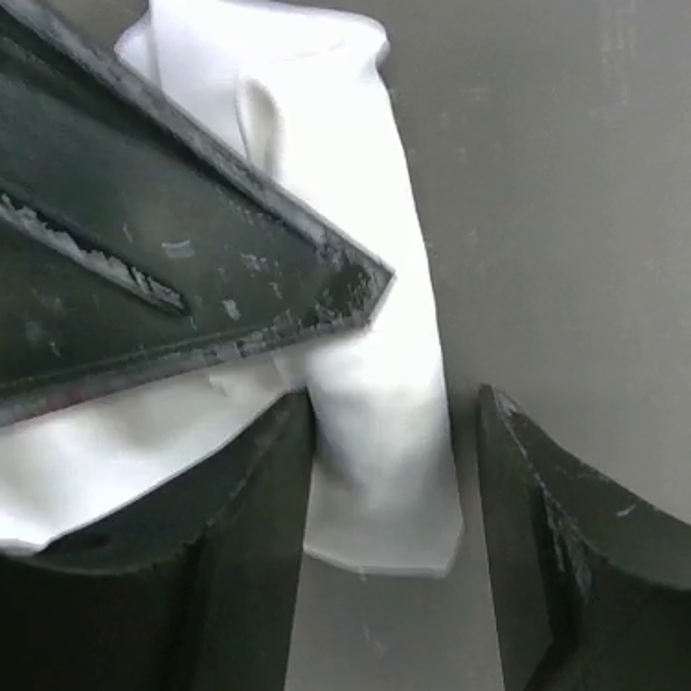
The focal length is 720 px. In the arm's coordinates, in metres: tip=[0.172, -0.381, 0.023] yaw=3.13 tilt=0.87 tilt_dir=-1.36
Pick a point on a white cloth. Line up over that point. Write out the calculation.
White cloth: at (282, 78)
Spot straight below the gripper: (392, 409)
Gap right in the image ≈ -0.015 m
Gap up in the image ≈ 0.064 m
Image right, in the arm's axes = (cos(yaw), sin(yaw)) = (cos(3.13), sin(3.13)) = (-1.000, 0.012)
Image up, in the arm's axes = (-sin(yaw), cos(yaw)) = (-0.012, -1.000)
Move = gap right × image right + gap up × image up = -0.015 × (-1.000, 0.012) + 0.064 × (-0.012, -1.000) = (0.014, -0.064) m
New position = tip + move = (0.172, -0.381) + (0.014, -0.064) = (0.186, -0.445) m
Distance to move = √(0.014² + (-0.064)²) = 0.066 m
Lined up before moving (within 0.02 m)? 0.066 ≥ 0.02, so no
